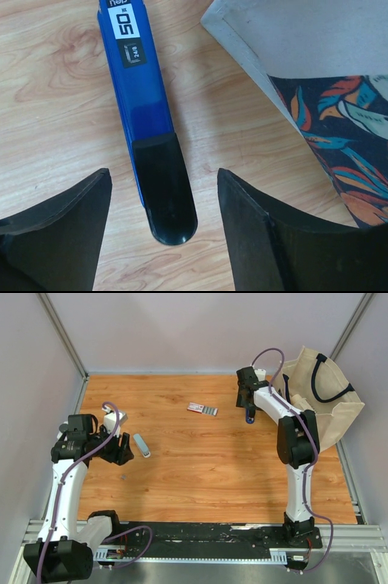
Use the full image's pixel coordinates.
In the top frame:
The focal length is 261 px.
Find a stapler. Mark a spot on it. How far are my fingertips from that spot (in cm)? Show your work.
Where the fingertips would meet: pixel (154, 175), depth ≈ 14.9 cm
Stapler: pixel (140, 91), depth ≈ 14.3 cm
Forward = object depth − fingertip depth = 14.3 − 14.9 = -0.6 cm
Right of the fingertips ≈ -0.7 cm
Down from the fingertips ≈ -4.7 cm
Distance = √(forward² + right² + down²) = √((-0.6)² + (-0.7)² + (-4.7)²) = 4.8 cm
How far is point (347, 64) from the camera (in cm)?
10.6
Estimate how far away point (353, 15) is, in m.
0.09
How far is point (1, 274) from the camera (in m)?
0.06
